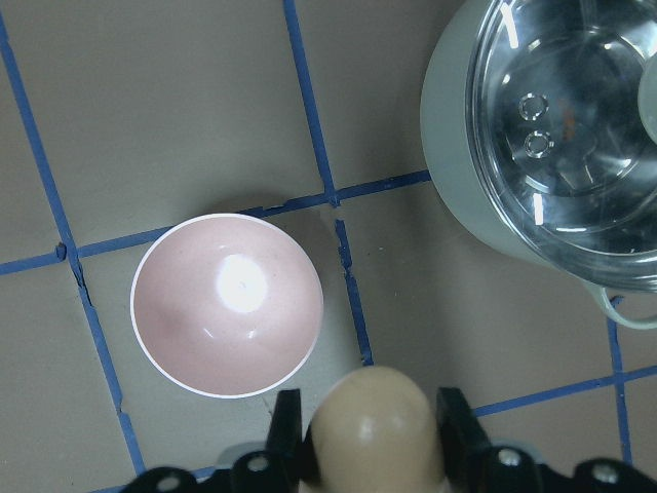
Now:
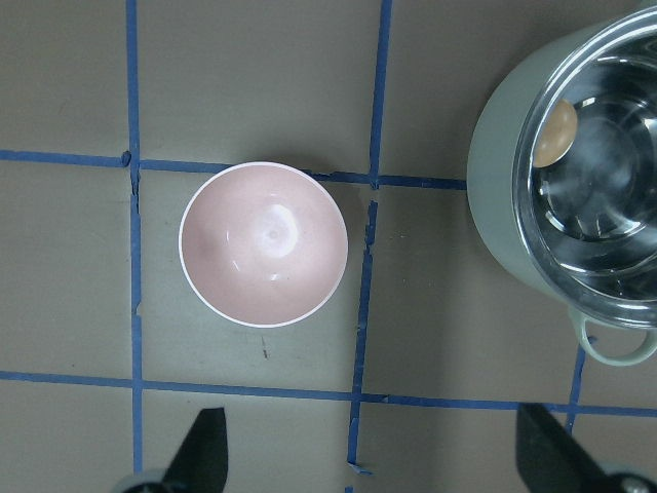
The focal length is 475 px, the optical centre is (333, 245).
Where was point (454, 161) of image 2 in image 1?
[411, 152]
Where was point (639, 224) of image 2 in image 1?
[629, 161]
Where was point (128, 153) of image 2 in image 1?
[62, 245]
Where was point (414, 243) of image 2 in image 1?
[395, 252]
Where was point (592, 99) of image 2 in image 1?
[537, 41]
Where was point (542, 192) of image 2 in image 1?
[514, 157]
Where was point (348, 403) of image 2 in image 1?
hidden
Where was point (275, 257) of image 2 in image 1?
[250, 310]
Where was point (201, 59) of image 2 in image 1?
[109, 123]
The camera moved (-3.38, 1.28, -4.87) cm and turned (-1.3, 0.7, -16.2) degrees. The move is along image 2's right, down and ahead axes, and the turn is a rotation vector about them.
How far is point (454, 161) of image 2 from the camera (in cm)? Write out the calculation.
Same point in image 1: (411, 152)
Lens distortion: small
Corrected for the turn = (411, 152) rotated by (1.3, -0.7, 16.2) degrees = (430, 166)
Parallax in x = 430 - 454 = -24 px
Pixels from centre = 430 - 333 = 97 px
Depth = (focal length * move right - pixels from centre * move ahead) / parallax = (475 * (-3.38) - 97 * (-4.87)) / (-24) = (-1605.5 - (-472.39)) / (-24) = -1133.11 / (-24) = 47.2 cm
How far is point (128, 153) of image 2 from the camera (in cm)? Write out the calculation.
Same point in image 1: (62, 245)
Lens distortion: small
Corrected for the turn = (62, 245) rotated by (1.3, -0.7, 16.2) degrees = (66, 157)
Parallax in x = 66 - 128 = -62 px
Pixels from centre = 66 - 333 = -267 px
Depth = (focal length * move right - pixels from centre * move ahead) / parallax = (475 * (-3.38) - (-267) * (-4.87)) / (-62) = (-1605.5 - 1300.29) / (-62) = -2905.79 / (-62) = 46.9 cm
